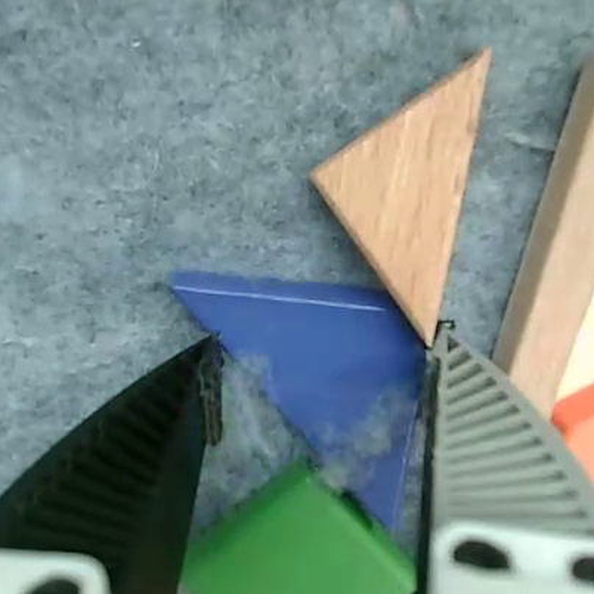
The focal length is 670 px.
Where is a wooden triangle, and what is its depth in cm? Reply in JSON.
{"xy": [407, 192], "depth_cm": 10.8}
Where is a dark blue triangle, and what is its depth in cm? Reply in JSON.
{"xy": [296, 318], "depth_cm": 12.1}
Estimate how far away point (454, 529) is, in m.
0.077
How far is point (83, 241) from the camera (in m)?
0.120
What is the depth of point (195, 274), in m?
0.122
